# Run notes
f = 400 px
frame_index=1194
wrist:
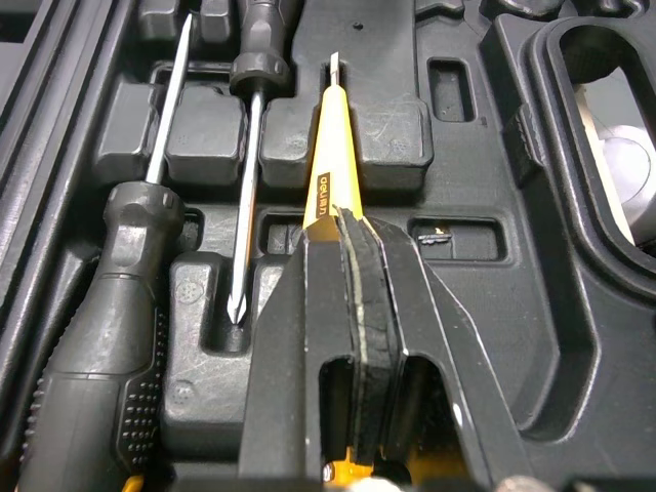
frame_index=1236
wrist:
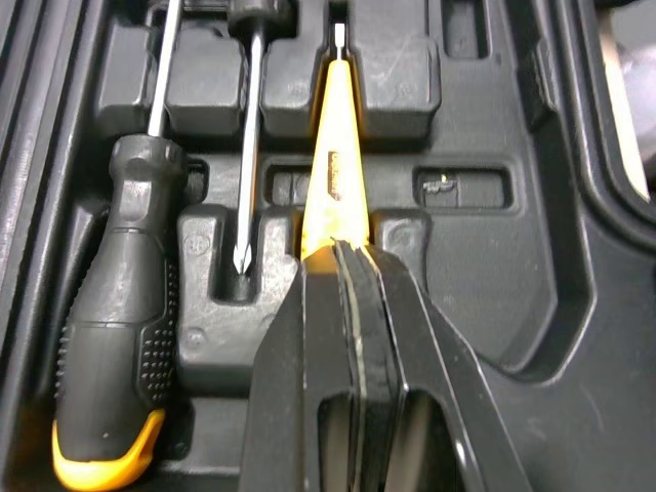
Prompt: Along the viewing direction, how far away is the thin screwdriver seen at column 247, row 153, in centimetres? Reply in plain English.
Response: Roughly 11.3 centimetres.

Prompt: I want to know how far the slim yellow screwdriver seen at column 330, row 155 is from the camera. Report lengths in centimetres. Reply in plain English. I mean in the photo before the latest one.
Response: Its depth is about 10.4 centimetres.

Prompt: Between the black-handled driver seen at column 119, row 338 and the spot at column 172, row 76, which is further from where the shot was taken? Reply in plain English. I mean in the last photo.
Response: Looks like the spot at column 172, row 76.

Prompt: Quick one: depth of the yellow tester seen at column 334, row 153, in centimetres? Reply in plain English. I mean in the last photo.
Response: Somewhere near 10.8 centimetres.

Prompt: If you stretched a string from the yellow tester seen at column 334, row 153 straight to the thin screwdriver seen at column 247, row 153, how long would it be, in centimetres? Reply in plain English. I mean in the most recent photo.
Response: I'd say 2.5 centimetres.

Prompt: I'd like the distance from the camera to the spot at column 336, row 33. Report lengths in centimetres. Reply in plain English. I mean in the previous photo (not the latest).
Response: Somewhere near 14.2 centimetres.

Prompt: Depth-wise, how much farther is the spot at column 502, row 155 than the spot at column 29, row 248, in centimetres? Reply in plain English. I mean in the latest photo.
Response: Close to 2.3 centimetres.

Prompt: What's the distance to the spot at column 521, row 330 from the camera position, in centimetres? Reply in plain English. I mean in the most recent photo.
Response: Depth: 10.9 centimetres.

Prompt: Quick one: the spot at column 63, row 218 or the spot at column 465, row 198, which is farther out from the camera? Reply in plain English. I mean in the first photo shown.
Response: The spot at column 465, row 198 lies farther out.

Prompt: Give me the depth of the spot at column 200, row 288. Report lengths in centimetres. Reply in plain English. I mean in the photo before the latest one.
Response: It's roughly 9.7 centimetres from the lens.

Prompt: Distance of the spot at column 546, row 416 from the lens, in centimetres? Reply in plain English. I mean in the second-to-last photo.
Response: 9.6 centimetres, roughly.

